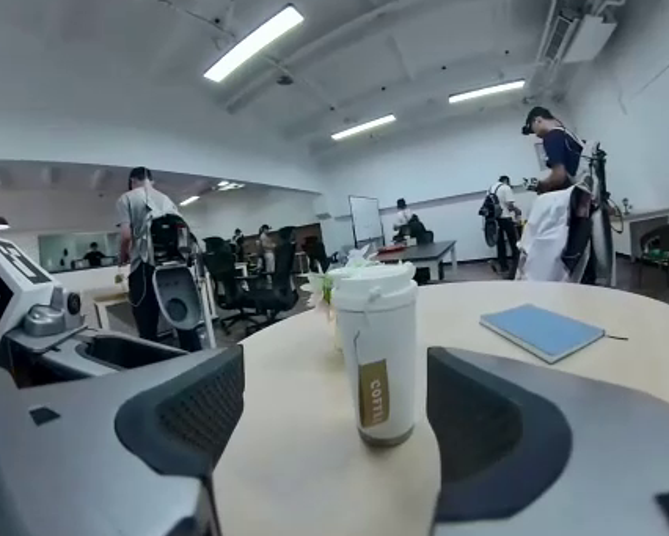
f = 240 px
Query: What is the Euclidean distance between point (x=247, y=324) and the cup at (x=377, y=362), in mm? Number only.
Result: 3051
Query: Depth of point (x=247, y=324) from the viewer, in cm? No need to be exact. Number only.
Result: 296
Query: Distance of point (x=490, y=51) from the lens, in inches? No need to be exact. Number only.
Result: 93
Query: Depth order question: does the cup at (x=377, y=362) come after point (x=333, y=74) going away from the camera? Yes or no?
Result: no
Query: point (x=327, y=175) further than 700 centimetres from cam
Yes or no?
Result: no
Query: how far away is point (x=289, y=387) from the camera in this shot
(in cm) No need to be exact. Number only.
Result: 39
